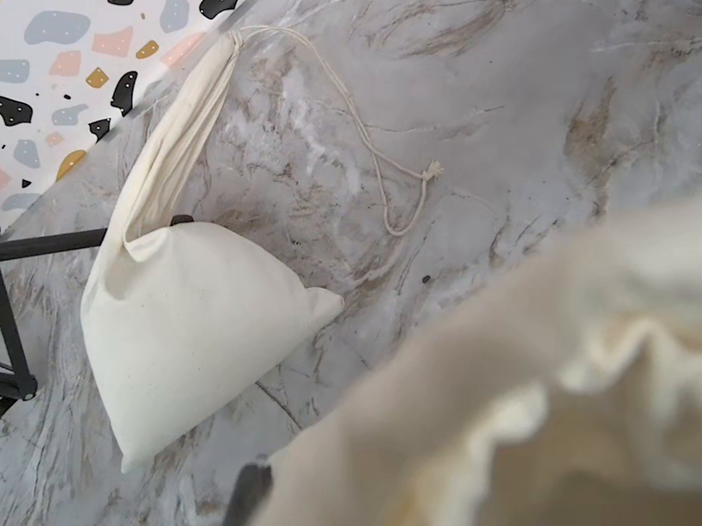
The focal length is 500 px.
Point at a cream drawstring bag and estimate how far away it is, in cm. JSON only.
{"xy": [196, 309], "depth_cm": 29.5}
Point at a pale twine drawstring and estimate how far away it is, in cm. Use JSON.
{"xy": [431, 172], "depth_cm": 35.2}
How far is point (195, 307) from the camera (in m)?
0.295
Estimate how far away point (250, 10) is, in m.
0.513
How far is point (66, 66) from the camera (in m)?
0.503
